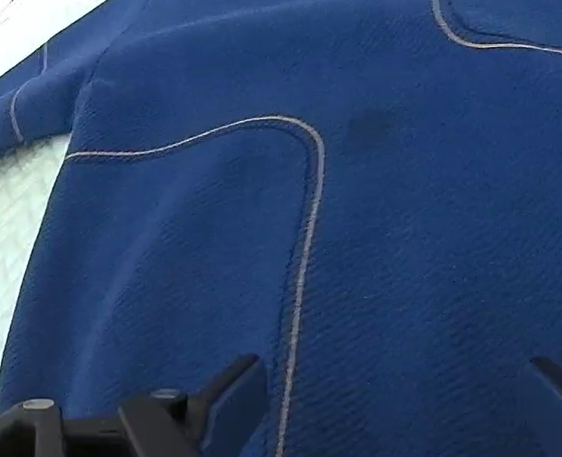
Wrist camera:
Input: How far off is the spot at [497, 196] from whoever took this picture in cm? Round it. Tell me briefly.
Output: It's about 19 cm away.
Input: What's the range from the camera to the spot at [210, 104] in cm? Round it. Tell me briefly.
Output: About 30 cm.
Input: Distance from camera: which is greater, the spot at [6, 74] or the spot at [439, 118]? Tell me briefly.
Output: That's the spot at [6, 74].
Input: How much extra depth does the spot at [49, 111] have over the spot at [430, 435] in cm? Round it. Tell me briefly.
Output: 22 cm.
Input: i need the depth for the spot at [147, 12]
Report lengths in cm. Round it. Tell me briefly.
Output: It's about 39 cm away.
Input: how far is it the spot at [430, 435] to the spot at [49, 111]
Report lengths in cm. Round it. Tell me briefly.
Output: Looks like 33 cm.
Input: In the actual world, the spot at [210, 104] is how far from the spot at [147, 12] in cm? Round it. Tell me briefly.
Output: The distance is about 14 cm.
